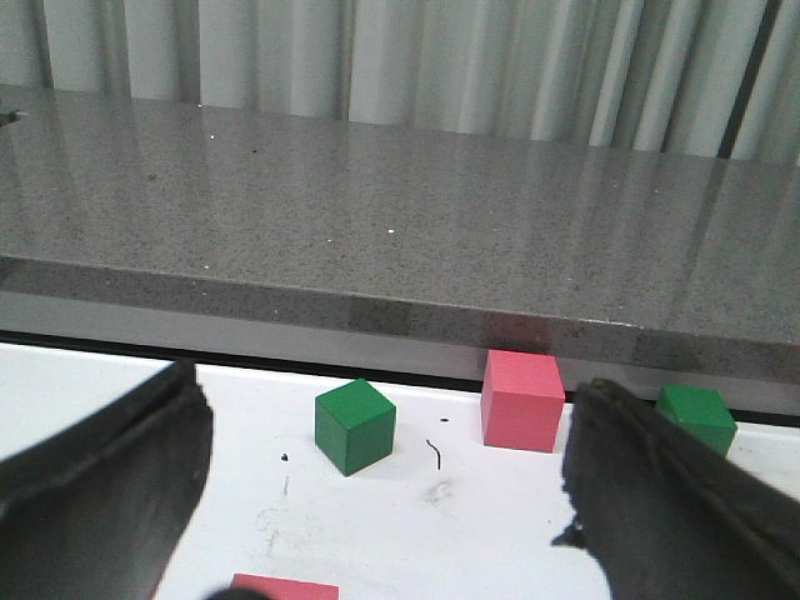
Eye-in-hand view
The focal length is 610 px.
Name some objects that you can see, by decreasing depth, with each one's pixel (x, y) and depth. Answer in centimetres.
- green cube: [704, 414], 51.6 cm
- red cube: [523, 398], 50.5 cm
- green cube: [355, 423], 47.3 cm

